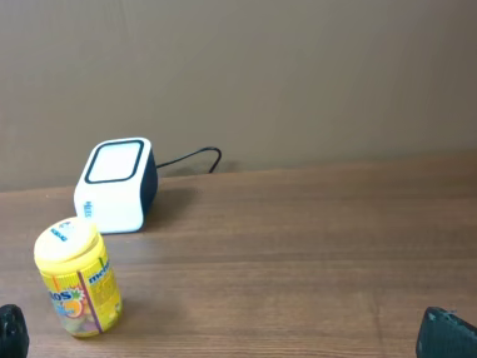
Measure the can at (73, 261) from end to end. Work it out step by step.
Real span ~ 10.3 cm
Edges: (57, 222), (102, 331)
Span in pixels = sqrt((102 - 57)**2 + (331 - 222)**2) = 118 px
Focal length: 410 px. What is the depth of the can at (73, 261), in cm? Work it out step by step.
Depth = focal length * real span / span in pixels = 410 * 10.3 / 118 = 35.8 cm
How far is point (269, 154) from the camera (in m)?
0.638
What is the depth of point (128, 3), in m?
0.567
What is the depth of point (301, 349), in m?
0.314
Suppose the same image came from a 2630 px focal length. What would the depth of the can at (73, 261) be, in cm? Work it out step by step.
Depth = focal length * real span / span in pixels = 2630 * 10.3 / 118 = 229.6 cm
